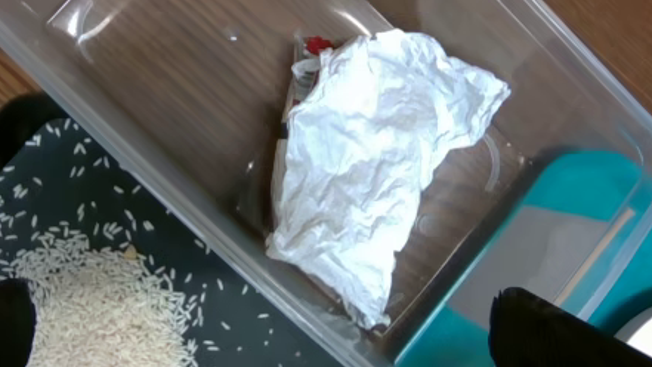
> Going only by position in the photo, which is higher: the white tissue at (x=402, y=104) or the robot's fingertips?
the white tissue at (x=402, y=104)
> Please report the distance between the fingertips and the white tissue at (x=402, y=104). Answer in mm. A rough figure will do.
205
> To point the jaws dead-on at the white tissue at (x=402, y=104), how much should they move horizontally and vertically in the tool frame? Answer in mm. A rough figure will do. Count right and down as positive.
(80, 32)
